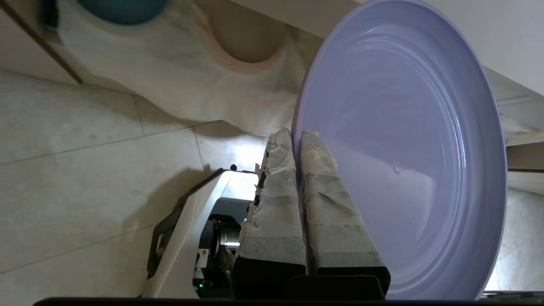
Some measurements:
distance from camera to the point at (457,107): 21 cm
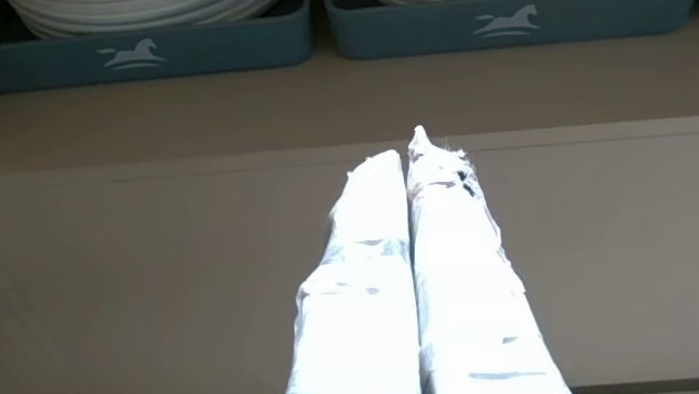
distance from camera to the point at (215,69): 49 cm
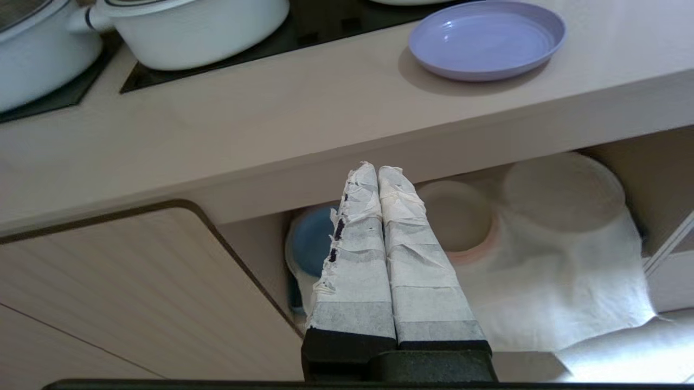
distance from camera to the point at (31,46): 63 cm
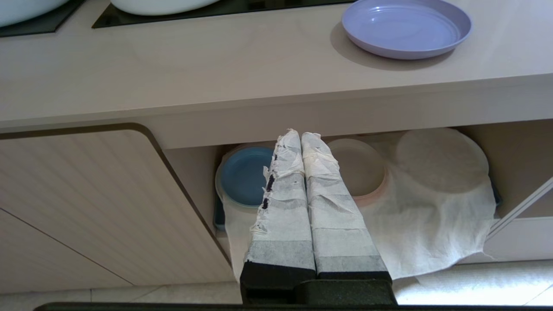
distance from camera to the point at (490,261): 100 cm
